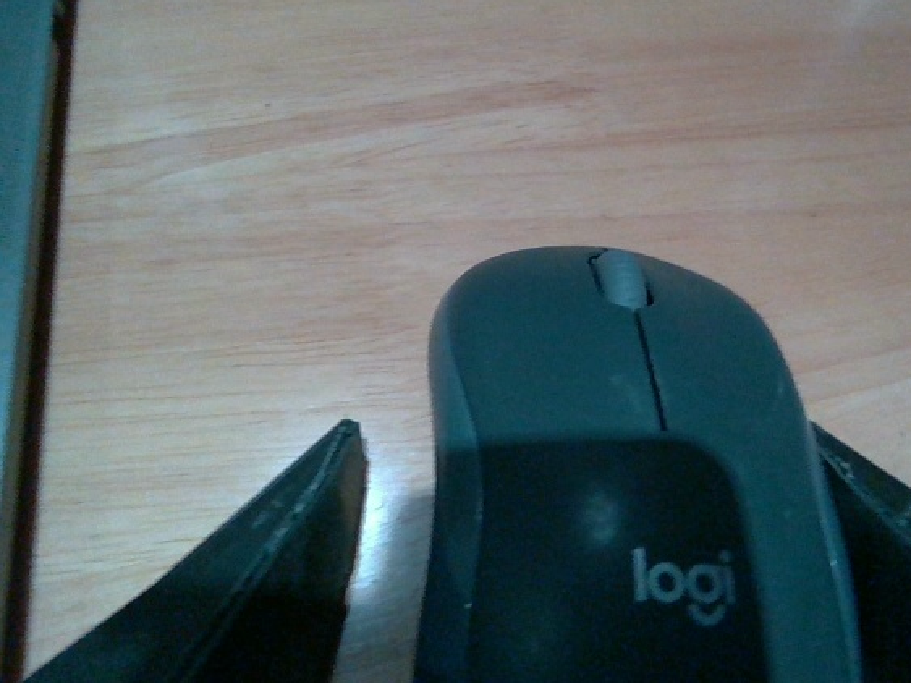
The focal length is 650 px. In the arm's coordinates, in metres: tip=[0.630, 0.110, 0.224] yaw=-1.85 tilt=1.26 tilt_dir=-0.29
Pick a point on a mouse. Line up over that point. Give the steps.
Mouse: at (614, 376)
Where the gripper would land: (568, 446)
Error right in the picture ≈ 0.003 m
Error up in the picture ≈ 0.000 m
Picture right, in the arm's axes = (cos(yaw), sin(yaw)) = (cos(-1.85), sin(-1.85)) = (-0.276, -0.961)
Picture up, in the arm's axes = (-sin(yaw), cos(yaw)) = (0.961, -0.276)
Move = error right × picture right + error up × picture up = 0.003 × (-0.276, -0.961) + 0.000 × (0.961, -0.276) = (-0.001, -0.003) m
New position = tip + move = (0.630, 0.110) + (-0.001, -0.003) = (0.629, 0.107) m
Distance to move = √((-0.001)² + (-0.003)²) = 0.003 m
Lined up before moving (within 0.02 m)? 0.003 < 0.02, so yes
